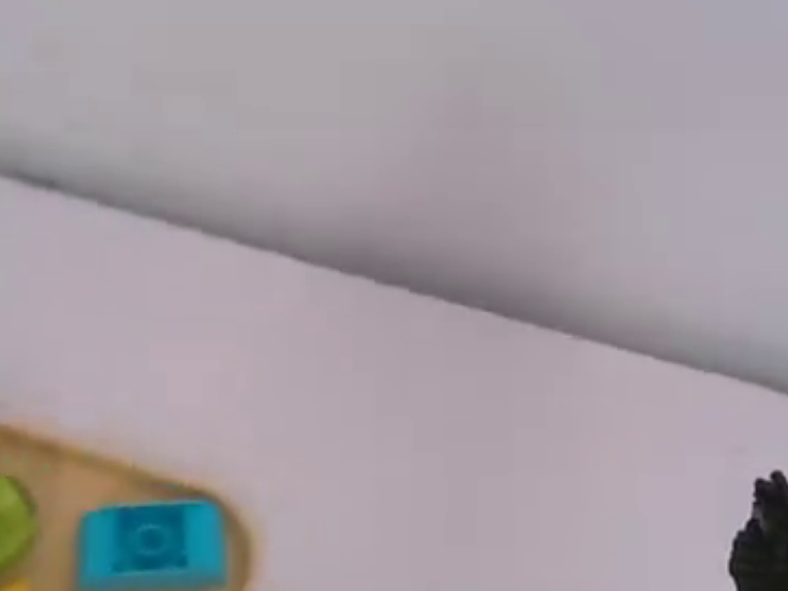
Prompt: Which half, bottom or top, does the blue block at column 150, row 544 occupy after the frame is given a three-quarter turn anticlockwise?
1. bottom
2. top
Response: 2.

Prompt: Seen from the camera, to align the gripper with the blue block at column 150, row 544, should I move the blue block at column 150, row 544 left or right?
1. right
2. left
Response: 1.

